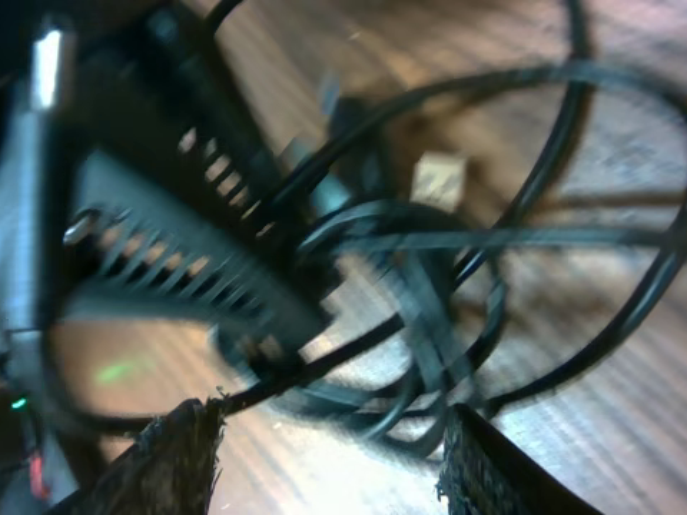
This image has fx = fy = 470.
### Need to know the nearer one: pixel (540, 475) or pixel (216, 299).
pixel (540, 475)

### Determine whether pixel (517, 472) is located at a distance greater than 40mm from the camera. True or false?
true

### What's the spatial distance between pixel (540, 475) and pixel (309, 255) (millimetres)?
69mm

### What depth does the camera see pixel (501, 245) at (millimetres)?
133mm

### What's the range from the camera to pixel (581, 102) (millimetres)?
116mm

### Quick one: depth of pixel (129, 291) (millimetres)?
104mm

### How far is pixel (309, 255) from where the picture was taken (millimetres)?
114mm

